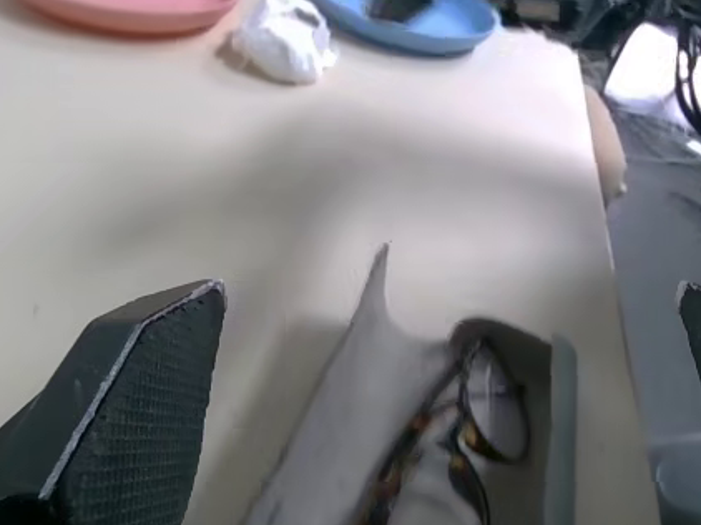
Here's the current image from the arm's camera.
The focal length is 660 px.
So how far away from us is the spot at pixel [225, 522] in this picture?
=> 21.7 cm
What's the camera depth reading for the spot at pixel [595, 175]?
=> 48.1 cm
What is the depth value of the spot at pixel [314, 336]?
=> 29.2 cm
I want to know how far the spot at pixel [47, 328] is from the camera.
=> 26.6 cm
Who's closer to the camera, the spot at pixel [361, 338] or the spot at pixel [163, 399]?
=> The spot at pixel [163, 399]
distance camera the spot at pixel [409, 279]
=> 33.5 cm
